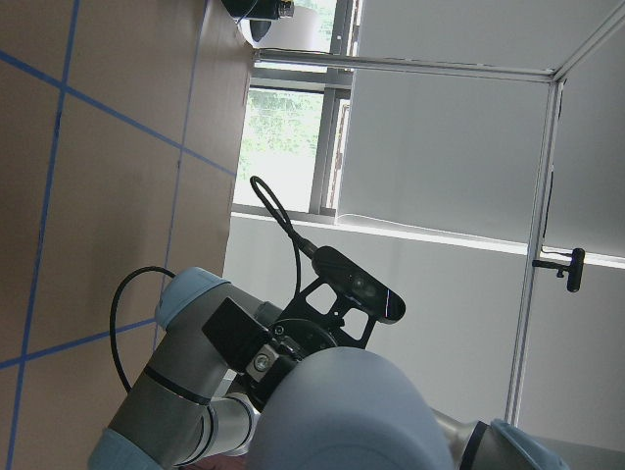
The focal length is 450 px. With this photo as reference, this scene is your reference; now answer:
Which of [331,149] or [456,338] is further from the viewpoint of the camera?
[331,149]

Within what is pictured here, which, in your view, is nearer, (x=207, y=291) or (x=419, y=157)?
(x=207, y=291)

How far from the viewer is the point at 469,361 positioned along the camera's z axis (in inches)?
92.99

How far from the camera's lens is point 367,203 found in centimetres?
248.6

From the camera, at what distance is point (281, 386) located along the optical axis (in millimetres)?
245

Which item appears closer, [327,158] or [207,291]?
[207,291]

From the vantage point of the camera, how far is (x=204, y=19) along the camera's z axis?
1.067 metres

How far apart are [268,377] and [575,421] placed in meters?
2.598

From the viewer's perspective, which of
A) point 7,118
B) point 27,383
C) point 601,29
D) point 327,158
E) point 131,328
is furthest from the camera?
point 327,158

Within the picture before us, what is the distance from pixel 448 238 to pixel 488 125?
625 mm

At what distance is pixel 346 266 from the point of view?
15.25 inches

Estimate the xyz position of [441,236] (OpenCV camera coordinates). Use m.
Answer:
(0.683, 0.011, 2.411)

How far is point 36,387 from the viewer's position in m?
0.688

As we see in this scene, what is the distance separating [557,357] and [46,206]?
95.30 inches

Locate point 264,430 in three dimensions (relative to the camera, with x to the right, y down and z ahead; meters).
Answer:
(-0.023, 0.094, 0.219)

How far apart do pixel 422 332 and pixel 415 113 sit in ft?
3.821

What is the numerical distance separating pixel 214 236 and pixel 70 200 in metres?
0.629

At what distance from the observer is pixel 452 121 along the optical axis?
2402mm

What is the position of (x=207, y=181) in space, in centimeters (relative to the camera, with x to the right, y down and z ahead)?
(-28.2, -14.4, 122.0)

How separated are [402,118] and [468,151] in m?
0.392

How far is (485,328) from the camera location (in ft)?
7.707

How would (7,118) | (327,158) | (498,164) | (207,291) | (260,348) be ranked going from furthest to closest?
(327,158) > (498,164) > (7,118) > (207,291) > (260,348)

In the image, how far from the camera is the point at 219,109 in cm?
123.5
